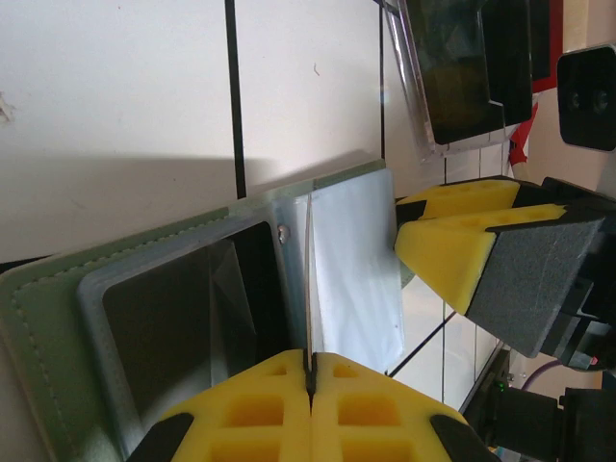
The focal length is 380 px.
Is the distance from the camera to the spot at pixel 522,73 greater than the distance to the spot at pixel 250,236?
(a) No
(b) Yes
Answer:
b
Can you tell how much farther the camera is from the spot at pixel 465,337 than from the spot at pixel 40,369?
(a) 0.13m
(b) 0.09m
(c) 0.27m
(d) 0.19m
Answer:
c
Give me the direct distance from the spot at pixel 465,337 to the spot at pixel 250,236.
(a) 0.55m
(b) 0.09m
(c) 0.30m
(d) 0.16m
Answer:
c
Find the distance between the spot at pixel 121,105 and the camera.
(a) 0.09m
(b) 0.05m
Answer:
a
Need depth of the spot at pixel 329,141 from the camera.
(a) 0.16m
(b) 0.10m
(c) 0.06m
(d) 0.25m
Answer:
a
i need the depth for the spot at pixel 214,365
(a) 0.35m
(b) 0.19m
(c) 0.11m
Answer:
c
